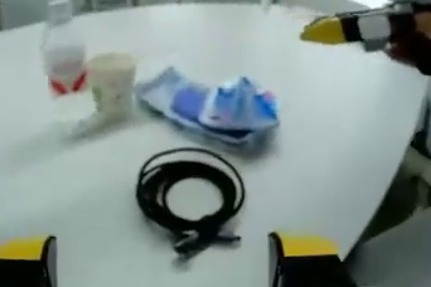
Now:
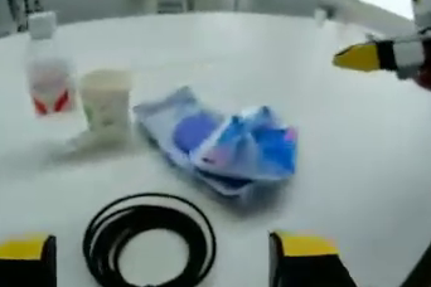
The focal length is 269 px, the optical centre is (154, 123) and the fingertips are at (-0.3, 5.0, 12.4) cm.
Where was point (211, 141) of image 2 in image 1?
[209, 105]
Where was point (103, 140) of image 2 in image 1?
[113, 116]
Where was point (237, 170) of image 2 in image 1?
[240, 122]
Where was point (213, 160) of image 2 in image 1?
[219, 117]
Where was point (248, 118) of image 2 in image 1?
[233, 88]
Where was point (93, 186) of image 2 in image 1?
[115, 155]
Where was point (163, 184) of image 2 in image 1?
[178, 144]
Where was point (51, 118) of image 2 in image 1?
[68, 99]
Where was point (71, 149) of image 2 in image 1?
[82, 129]
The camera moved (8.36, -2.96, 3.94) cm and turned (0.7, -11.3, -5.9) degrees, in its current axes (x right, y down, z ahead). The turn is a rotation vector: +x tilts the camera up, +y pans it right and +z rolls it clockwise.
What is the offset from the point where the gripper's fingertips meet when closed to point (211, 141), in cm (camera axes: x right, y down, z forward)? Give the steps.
Match in image 1: (209, 105)
Lens distortion: small
With the camera's turn undone = (209, 105) rotated by (-0.7, 11.3, 5.9) degrees = (269, 116)
Disparity in x = 269 - 211 = 58 px
Pixels from centre = 269 - 154 = 115 px
Depth = (focal length · move right - pixels from centre · move ahead) / disparity = (269 · 8.36 - 115 · 3.94) / 58 = (2248.84 - 453.1) / 58 = 1795.74 / 58 = 31.0 cm
Right of the camera = (x - centre x) · depth / focal length = (211 - 154) · 31.0 / 269 = 6.6 cm
Down from the camera = (y - centre y) · depth / focal length = (141 - 123) · 31.0 / 269 = 2.1 cm
Offset = (right, down, depth) - fingertips = (6.6, 2.1, 31.0) - (-0.3, 5.0, 12.4) = (6.9, -2.9, 18.6) cm
Would closing now pinch that exact spot? no
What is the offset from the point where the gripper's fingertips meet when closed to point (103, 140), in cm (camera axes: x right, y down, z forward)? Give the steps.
Match in image 1: (113, 116)
Lens distortion: small
With the camera's turn undone = (113, 116) rotated by (-0.7, 11.3, 5.9) degrees = (167, 118)
Disparity in x = 167 - 103 = 64 px
Pixels from centre = 167 - 154 = 13 px
Depth = (focal length · move right - pixels from centre · move ahead) / disparity = (269 · 8.36 - 13 · 3.94) / 64 = (2248.84 - 51.22) / 64 = 2197.62 / 64 = 34.3 cm
Right of the camera = (x - centre x) · depth / focal length = (103 - 154) · 34.3 / 269 = -6.5 cm
Down from the camera = (y - centre y) · depth / focal length = (140 - 123) · 34.3 / 269 = 2.2 cm
Offset = (right, down, depth) - fingertips = (-6.5, 2.2, 34.3) - (-0.3, 5.0, 12.4) = (-6.2, -2.8, 21.9) cm
Would closing now pinch that exact spot? no
